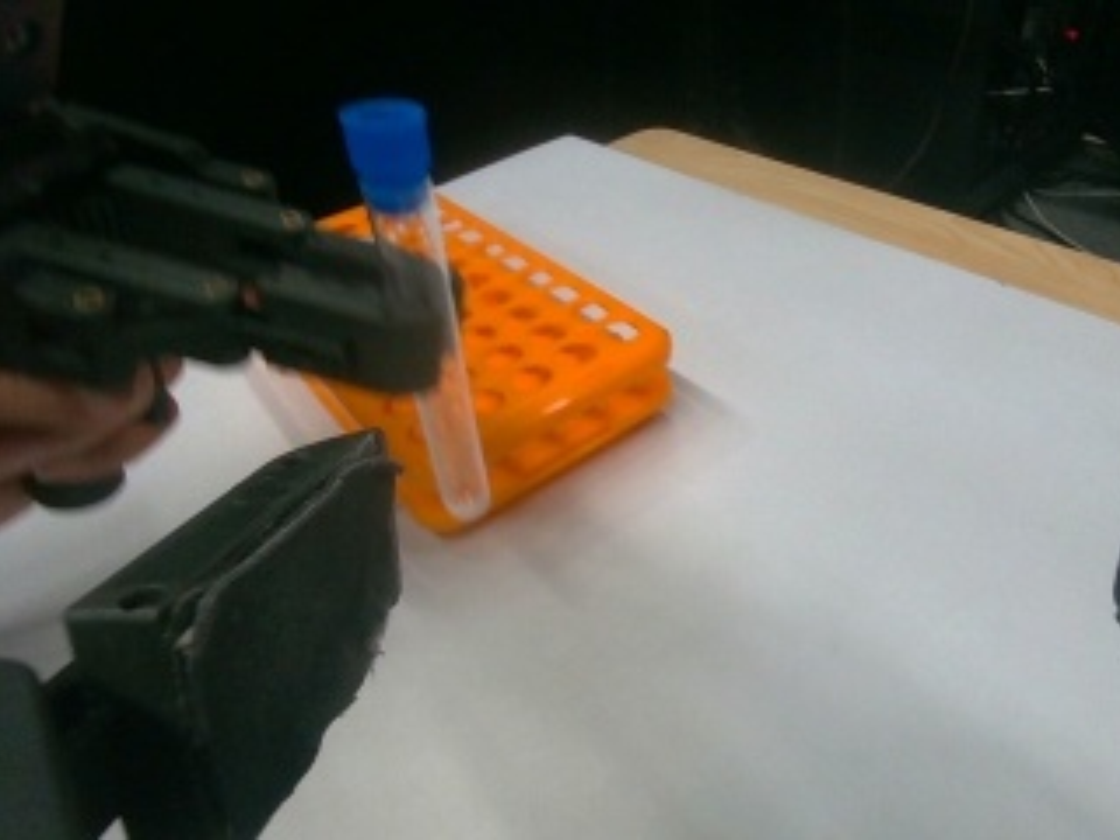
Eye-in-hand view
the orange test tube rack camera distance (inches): 12
